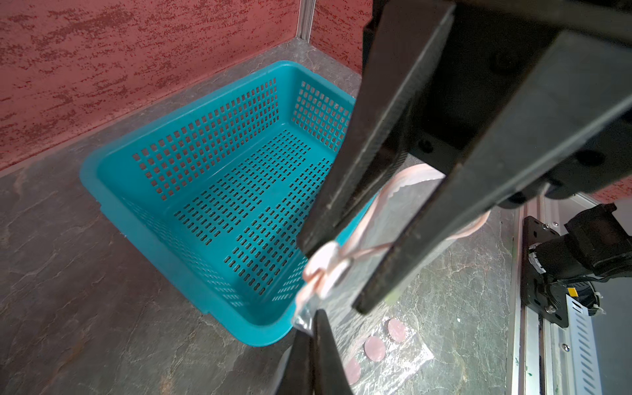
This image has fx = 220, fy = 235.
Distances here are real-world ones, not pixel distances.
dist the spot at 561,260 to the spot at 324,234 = 20 inches.
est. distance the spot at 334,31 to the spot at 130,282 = 30 inches.
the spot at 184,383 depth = 9 inches.
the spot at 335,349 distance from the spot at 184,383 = 10 inches.
